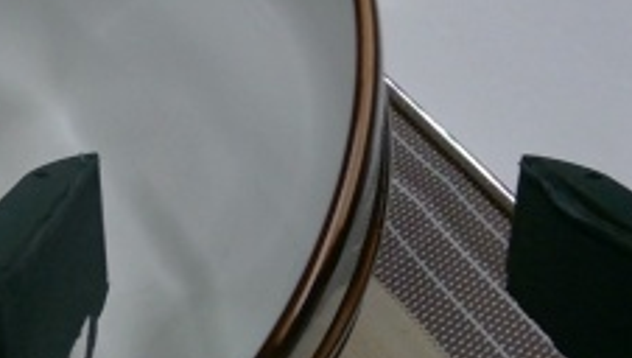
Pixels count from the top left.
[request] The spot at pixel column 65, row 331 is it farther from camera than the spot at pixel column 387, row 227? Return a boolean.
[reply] false
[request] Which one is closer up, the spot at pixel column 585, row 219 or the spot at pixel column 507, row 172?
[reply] the spot at pixel column 585, row 219
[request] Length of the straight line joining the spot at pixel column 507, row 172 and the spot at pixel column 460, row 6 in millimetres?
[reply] 72 mm
